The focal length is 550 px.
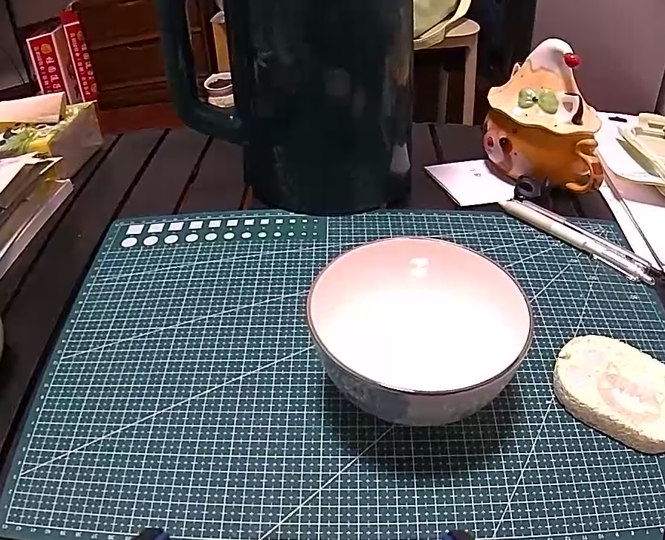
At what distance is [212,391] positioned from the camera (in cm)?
32.1

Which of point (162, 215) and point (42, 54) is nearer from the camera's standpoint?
point (162, 215)

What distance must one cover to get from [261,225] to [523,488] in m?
0.287

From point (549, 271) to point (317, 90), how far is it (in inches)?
8.67

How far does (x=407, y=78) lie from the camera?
44.0cm

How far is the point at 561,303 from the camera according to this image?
0.378 m

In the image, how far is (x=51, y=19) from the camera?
2.005 meters

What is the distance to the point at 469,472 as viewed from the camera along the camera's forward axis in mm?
276

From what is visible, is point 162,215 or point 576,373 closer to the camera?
point 576,373

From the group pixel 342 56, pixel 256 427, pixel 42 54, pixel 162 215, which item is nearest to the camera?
pixel 256 427

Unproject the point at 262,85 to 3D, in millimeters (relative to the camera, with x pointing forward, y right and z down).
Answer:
(413, -52, -146)

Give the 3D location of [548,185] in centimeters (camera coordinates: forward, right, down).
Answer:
(46.9, 19.1, -8.4)

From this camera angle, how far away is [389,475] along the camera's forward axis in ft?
0.905

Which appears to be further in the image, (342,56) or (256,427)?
(342,56)

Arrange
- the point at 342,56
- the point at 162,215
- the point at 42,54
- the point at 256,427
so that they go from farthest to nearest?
the point at 42,54 → the point at 162,215 → the point at 342,56 → the point at 256,427

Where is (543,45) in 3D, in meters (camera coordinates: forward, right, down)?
(0.450, 0.187, -0.213)

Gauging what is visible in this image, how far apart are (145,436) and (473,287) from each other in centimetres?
20.5

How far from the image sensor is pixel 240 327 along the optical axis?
14.30 inches

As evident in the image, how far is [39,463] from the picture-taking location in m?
0.280

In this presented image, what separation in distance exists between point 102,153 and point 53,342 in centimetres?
30.1

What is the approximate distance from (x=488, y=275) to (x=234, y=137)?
10.10 inches

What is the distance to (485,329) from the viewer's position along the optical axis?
27.9 cm

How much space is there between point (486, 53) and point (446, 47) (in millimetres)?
204
